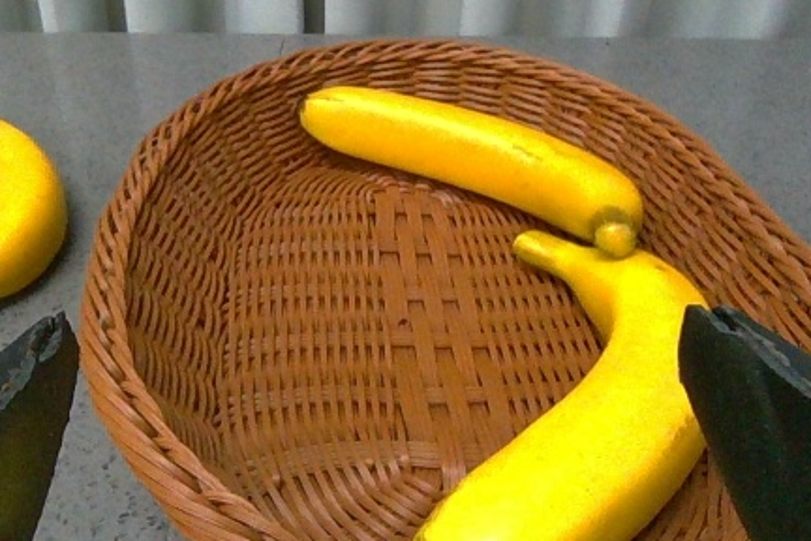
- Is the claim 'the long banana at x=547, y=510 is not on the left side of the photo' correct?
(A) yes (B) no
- A
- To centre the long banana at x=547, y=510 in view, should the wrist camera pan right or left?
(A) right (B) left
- A
